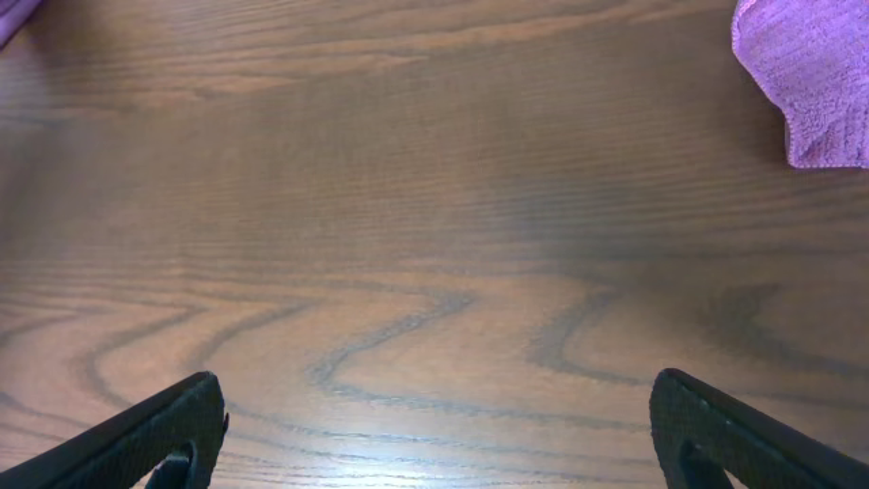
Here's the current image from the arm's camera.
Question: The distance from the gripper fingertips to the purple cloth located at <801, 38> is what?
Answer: 30cm

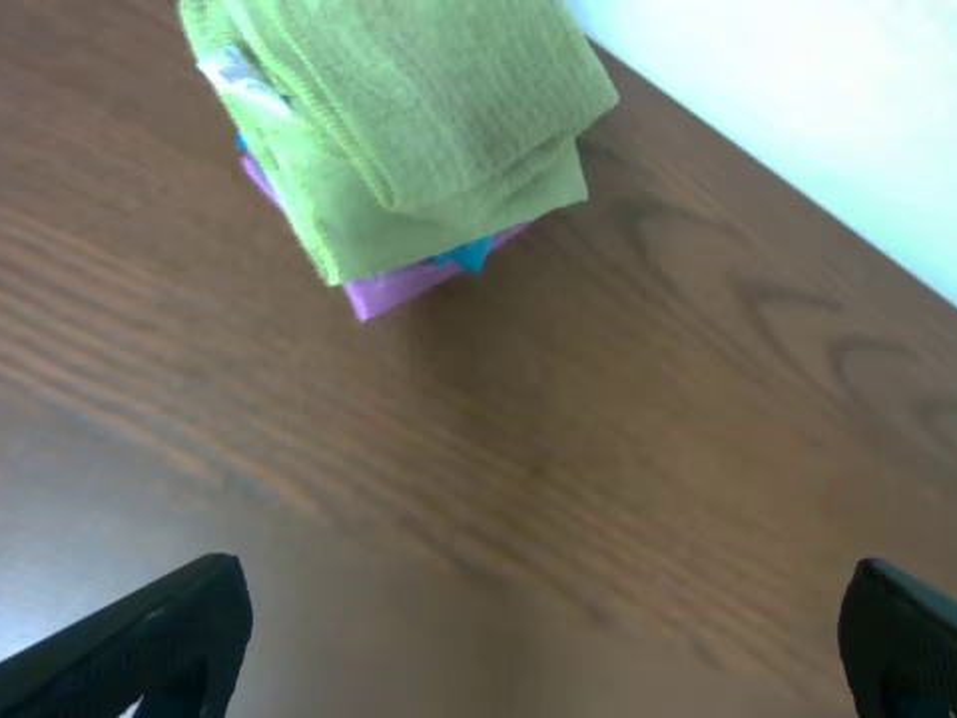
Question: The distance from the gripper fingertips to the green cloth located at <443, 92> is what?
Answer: 24cm

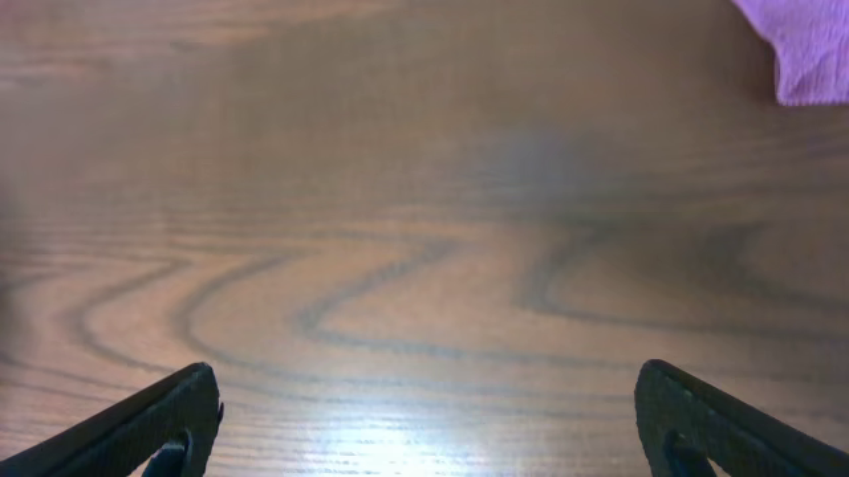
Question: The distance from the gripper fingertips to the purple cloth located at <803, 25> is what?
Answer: 27cm

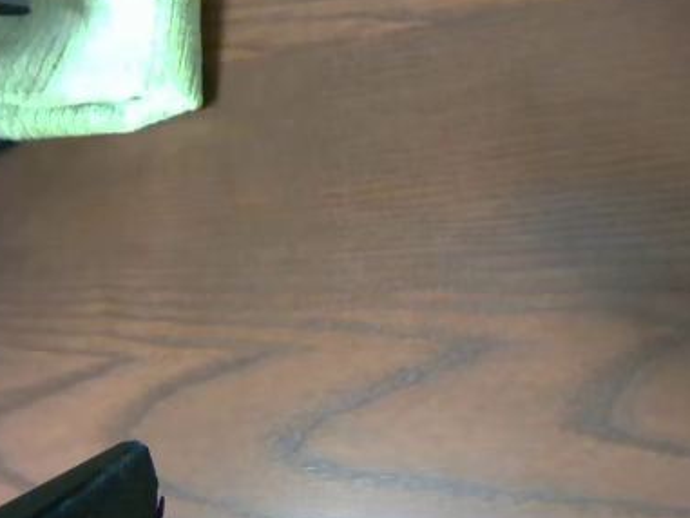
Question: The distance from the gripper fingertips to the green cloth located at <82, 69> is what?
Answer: 35cm

